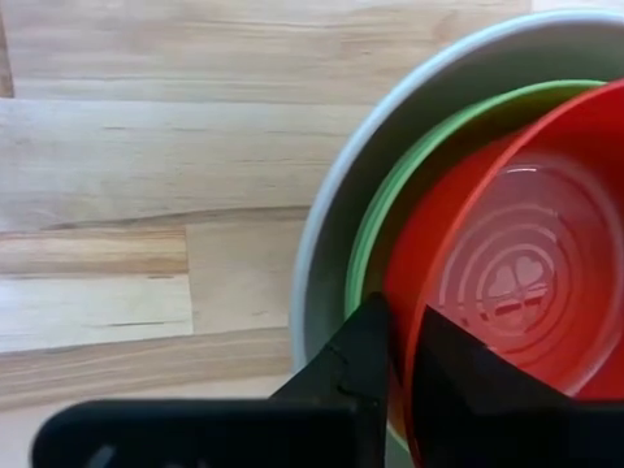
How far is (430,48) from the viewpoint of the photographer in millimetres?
164

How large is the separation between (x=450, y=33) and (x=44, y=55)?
0.15 meters

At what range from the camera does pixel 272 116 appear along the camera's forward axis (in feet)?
0.53

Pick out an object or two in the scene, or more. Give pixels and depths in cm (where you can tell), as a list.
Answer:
- white-grey bowl (324, 234)
- red bowl (559, 260): 12.9 cm
- green bowl (382, 222)

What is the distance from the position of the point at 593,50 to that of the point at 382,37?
0.254 ft

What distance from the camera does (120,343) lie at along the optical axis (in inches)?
6.69

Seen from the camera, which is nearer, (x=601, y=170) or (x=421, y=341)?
(x=421, y=341)

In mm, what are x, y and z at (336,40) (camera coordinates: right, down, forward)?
(9, -73, 159)

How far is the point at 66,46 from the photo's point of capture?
15.0cm

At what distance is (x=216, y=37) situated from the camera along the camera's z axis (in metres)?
0.15

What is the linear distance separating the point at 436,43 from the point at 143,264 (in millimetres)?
143

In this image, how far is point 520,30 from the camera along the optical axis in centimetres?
9.6

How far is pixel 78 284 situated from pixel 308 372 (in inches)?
5.09

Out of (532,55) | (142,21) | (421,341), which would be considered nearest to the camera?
(421,341)

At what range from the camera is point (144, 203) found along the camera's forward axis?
0.16m

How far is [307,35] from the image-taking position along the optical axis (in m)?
0.16

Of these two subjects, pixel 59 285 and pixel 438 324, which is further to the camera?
pixel 59 285

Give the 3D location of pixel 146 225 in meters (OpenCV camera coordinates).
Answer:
(-0.061, -0.003, 0.163)
